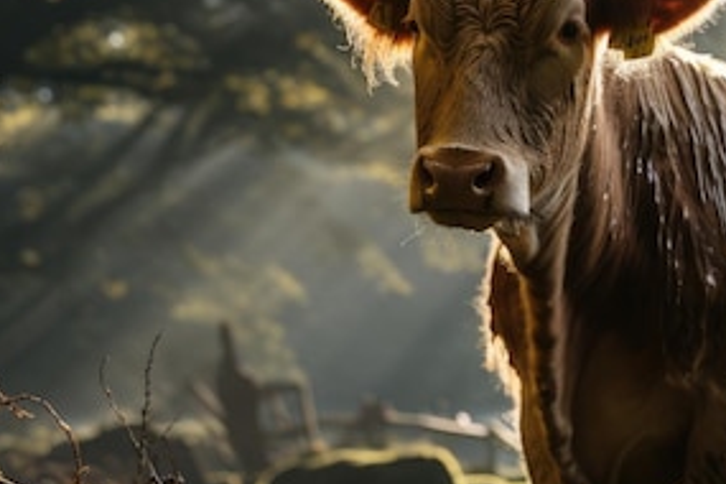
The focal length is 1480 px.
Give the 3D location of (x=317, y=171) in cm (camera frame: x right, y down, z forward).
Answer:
(-149, -231, 4890)

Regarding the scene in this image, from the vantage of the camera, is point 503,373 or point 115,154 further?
point 115,154

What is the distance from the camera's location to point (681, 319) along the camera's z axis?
4.06 metres

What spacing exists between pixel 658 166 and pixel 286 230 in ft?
125

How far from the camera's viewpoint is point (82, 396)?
1674 inches

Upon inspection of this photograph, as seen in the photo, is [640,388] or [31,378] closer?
[640,388]

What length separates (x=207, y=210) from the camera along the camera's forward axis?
1411 inches

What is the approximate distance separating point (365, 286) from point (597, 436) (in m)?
49.1

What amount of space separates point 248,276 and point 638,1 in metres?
29.9

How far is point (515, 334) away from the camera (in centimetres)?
454

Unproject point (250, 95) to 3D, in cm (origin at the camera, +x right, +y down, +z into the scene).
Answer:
(-154, -202, 2055)

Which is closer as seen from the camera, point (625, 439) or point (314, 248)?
point (625, 439)

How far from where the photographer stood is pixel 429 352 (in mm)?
50183

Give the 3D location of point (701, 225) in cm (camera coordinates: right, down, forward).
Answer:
(97, -5, 416)

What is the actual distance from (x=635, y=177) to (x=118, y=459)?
52.2 feet

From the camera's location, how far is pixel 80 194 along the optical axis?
26266 millimetres

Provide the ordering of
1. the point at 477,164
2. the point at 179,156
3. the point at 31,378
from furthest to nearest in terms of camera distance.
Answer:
the point at 31,378 → the point at 179,156 → the point at 477,164

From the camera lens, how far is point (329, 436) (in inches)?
1248

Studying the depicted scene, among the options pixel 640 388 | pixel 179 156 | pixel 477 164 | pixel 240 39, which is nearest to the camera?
pixel 477 164

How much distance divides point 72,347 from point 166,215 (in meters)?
3.83

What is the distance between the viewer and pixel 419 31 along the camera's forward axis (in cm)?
402

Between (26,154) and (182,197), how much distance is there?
278 inches

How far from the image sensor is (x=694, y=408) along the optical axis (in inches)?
162
